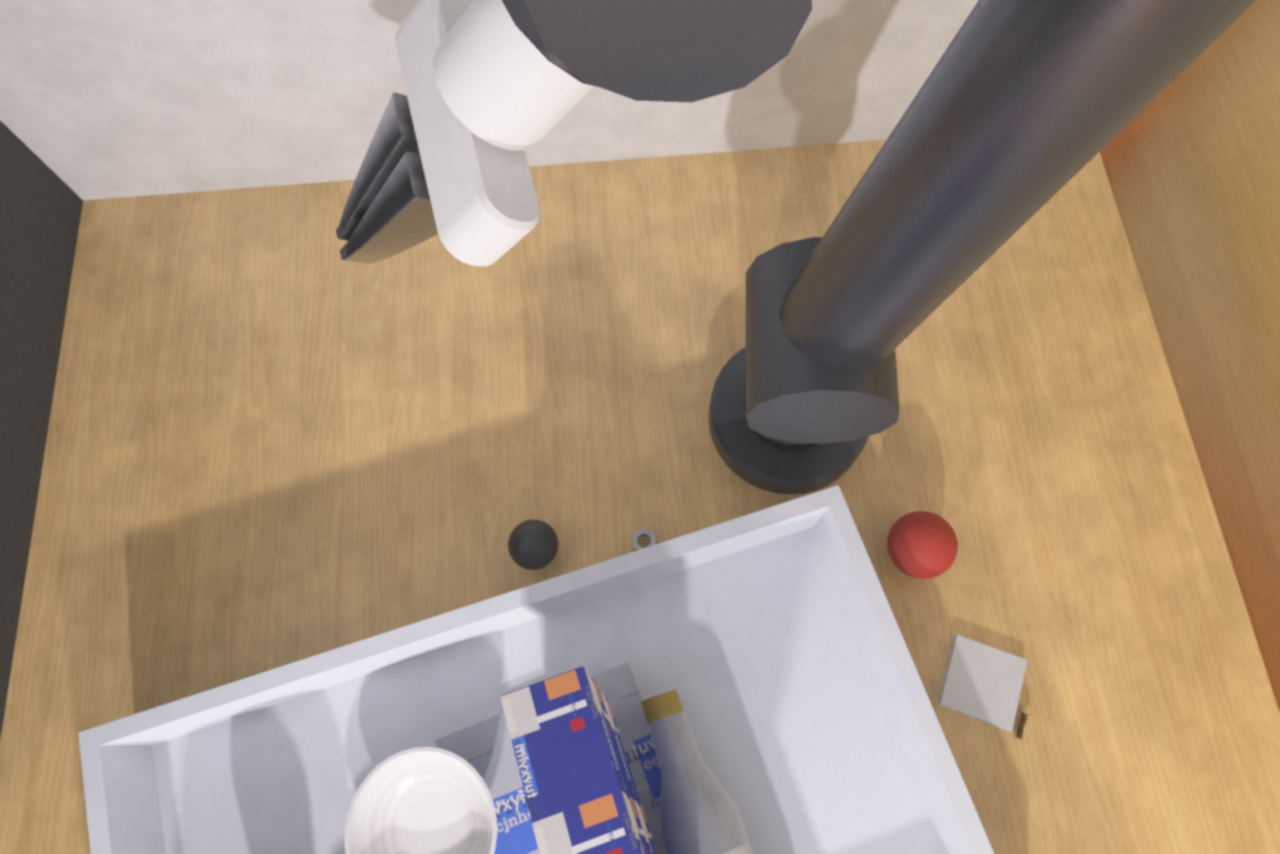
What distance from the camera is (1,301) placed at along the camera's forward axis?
0.751 meters

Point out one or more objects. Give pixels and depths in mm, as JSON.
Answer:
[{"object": "ball", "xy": [533, 544], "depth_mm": 717}]

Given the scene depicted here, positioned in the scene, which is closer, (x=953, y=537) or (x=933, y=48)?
(x=953, y=537)

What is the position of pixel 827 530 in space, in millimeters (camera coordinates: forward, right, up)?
(719, 155, -85)

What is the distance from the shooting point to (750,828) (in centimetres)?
67.9

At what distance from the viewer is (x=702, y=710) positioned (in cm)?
70.9

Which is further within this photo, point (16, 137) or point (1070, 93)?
point (16, 137)

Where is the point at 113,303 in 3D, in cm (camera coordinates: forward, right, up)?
(84.2, -50.9, 11.9)

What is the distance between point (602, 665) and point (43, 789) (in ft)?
1.490

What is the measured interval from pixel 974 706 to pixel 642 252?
19.84 inches

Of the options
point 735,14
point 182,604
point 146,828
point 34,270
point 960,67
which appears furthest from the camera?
point 34,270

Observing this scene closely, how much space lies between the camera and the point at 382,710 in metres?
0.710

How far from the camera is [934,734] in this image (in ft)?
2.082

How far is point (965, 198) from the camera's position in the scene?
40.7 centimetres

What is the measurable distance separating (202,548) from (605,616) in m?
0.357

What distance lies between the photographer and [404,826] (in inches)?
26.01

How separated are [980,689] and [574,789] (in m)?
0.363

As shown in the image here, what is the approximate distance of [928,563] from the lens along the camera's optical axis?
704mm
